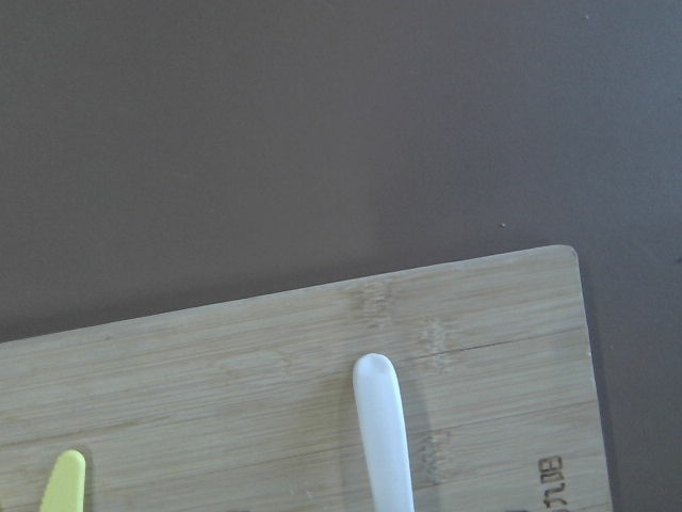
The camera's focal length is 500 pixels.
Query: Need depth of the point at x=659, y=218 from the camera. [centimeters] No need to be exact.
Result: 22 cm.
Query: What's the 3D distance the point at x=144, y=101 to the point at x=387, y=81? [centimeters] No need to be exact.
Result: 10 cm.
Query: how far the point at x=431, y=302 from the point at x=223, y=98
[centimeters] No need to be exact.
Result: 12 cm.
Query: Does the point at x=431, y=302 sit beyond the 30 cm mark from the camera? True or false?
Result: False.
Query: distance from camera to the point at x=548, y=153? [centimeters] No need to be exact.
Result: 22 cm.
